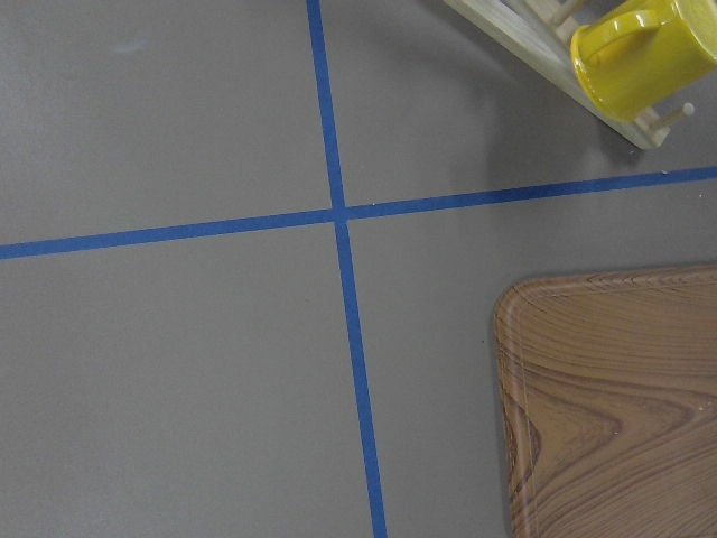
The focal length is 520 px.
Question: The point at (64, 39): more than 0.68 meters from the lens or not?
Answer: Nope.

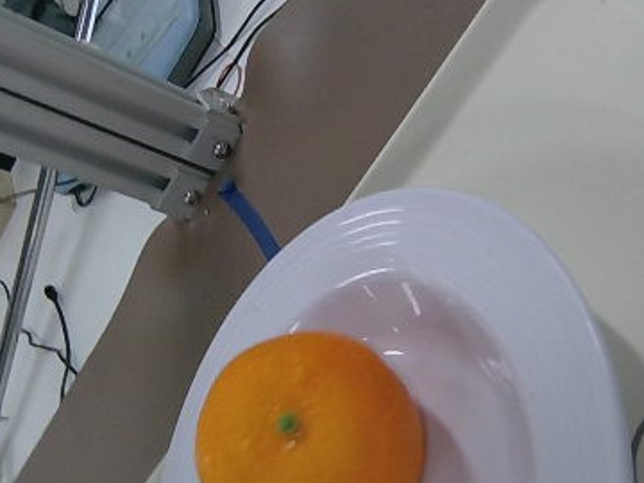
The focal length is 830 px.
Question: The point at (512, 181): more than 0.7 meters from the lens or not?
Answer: Nope.

